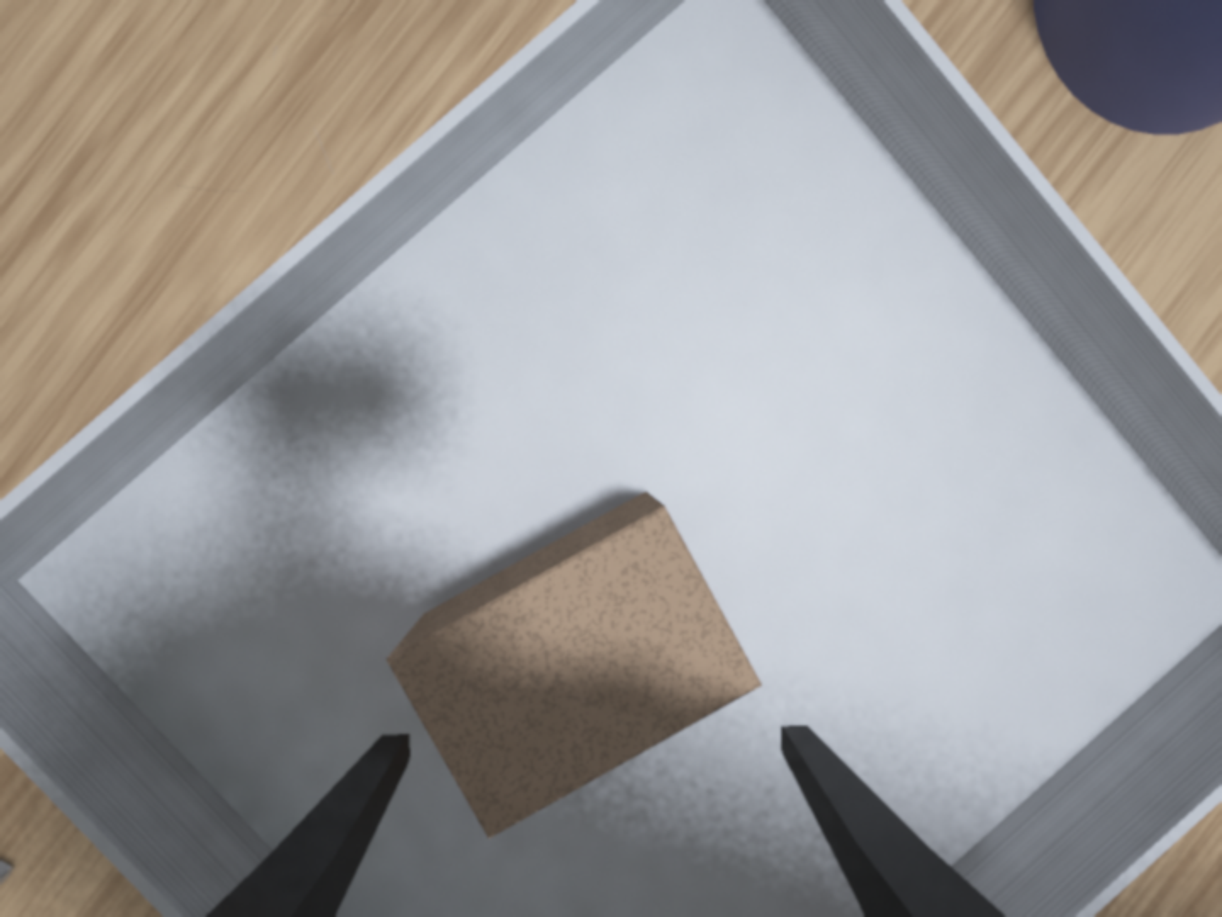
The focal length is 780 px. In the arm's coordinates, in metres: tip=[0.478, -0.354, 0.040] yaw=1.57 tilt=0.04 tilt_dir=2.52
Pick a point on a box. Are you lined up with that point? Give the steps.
Box: at (571, 663)
Going straight down, the gripper lands at: (593, 708)
Gap right in the picture ≈ -0.005 m
Gap up in the picture ≈ 0.011 m
Picture right, in the arm's axes = (cos(yaw), sin(yaw)) = (cos(1.57), sin(1.57)) = (0.001, 1.000)
Picture up, in the arm's axes = (-sin(yaw), cos(yaw)) = (-1.000, 0.001)
Move = gap right * picture right + gap up * picture up = -0.005 * (0.001, 1.000) + 0.011 * (-1.000, 0.001) = (-0.011, -0.005) m
Target = tip + move = (0.478, -0.354) + (-0.011, -0.005) = (0.467, -0.359) m
Length of the move = sqrt((-0.011)^2 + (-0.005)^2) = 0.012 m
Lined up (within 0.02 m)? 0.012 < 0.02, so yes
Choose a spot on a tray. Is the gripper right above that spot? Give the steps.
Tray: at (717, 357)
Going straight down, the gripper lands at: (593, 708)
Gap right in the picture ≈ 0.037 m
Gap up in the picture ≈ 0.083 m
Picture right, in the arm's axes = (cos(yaw), sin(yaw)) = (cos(1.57), sin(1.57)) = (0.001, 1.000)
Picture up, in the arm's axes = (-sin(yaw), cos(yaw)) = (-1.000, 0.001)
Move = gap right * picture right + gap up * picture up = 0.037 * (0.001, 1.000) + 0.083 * (-1.000, 0.001) = (-0.083, 0.037) m
Target = tip + move = (0.478, -0.354) + (-0.083, 0.037) = (0.395, -0.317) m
Length of the move = sqrt((-0.083)^2 + 0.037^2) = 0.091 m
Lined up (within 0.02 m)? 0.091 >= 0.02, so no
